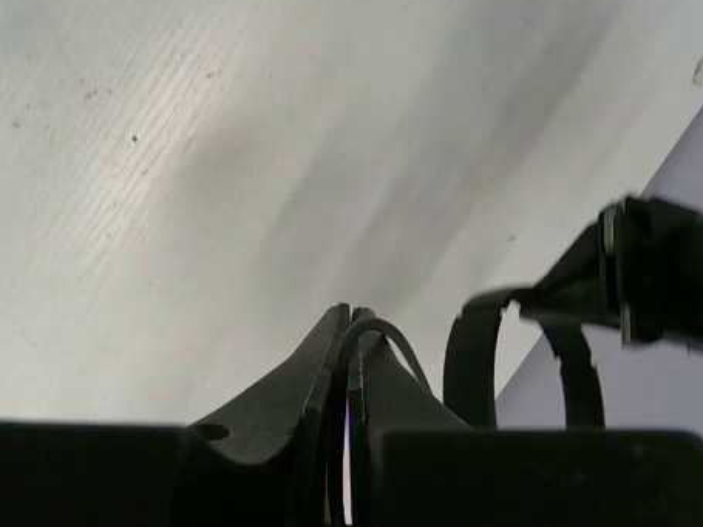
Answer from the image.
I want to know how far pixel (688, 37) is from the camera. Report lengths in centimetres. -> about 53.8 centimetres
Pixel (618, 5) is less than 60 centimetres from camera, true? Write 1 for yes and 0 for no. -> 1
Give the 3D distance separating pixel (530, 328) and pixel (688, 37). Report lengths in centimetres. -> about 32.7 centimetres
